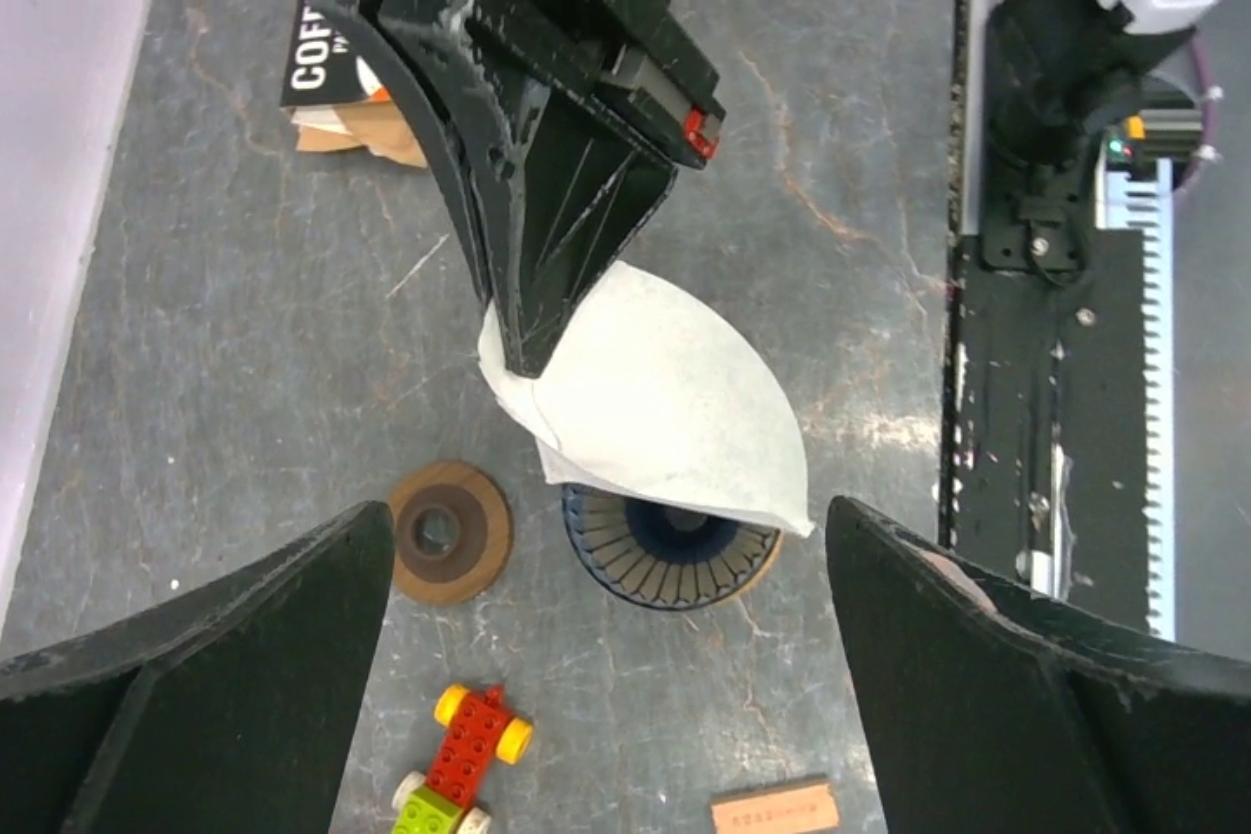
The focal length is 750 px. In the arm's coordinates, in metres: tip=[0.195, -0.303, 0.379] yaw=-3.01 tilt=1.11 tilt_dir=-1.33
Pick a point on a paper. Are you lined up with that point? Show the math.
Paper: at (655, 416)
Where the gripper would land if lowered vertically: (708, 554)
Gap right in the picture: about -0.002 m
Gap up in the picture: about 0.038 m
Picture right, in the arm's axes = (cos(yaw), sin(yaw)) = (cos(-3.01), sin(-3.01)) = (-0.991, -0.131)
Picture up, in the arm's axes = (-sin(yaw), cos(yaw)) = (0.131, -0.991)
Move = gap right * picture right + gap up * picture up = -0.002 * (-0.991, -0.131) + 0.038 * (0.131, -0.991) = (0.007, -0.037) m
Goal = tip + move = (0.195, -0.303) + (0.007, -0.037) = (0.202, -0.340) m
Length of the move = sqrt(0.007^2 + (-0.037)^2) = 0.038 m
Lined up (within 0.02 m)? 0.038 >= 0.02, so no
